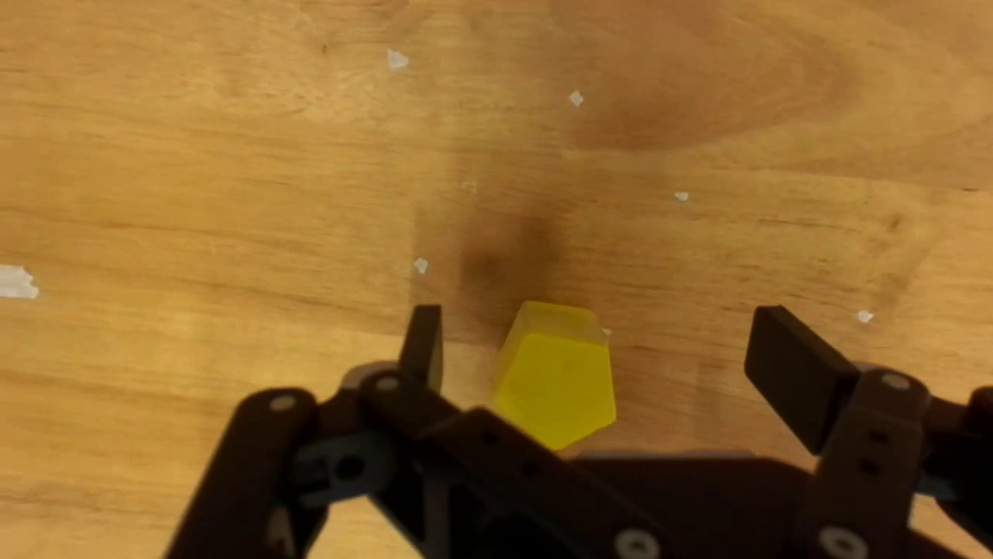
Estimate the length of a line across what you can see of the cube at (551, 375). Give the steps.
Actual size: about 3.6 cm
Opposite edges: (500, 369), (613, 384)
Apparent size = sqrt((613 - 500)^2 + (384 - 369)^2) = 114 px
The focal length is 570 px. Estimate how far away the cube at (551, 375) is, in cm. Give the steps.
Depth = focal length * actual size / apparent size = 570 * 3.6 / 114 = 18.0 cm
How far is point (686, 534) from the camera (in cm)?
8.0
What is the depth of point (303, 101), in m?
0.20
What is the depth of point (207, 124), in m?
0.20
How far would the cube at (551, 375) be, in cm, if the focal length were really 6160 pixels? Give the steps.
Depth = focal length * actual size / apparent size = 6160 * 3.6 / 114 = 194.5 cm
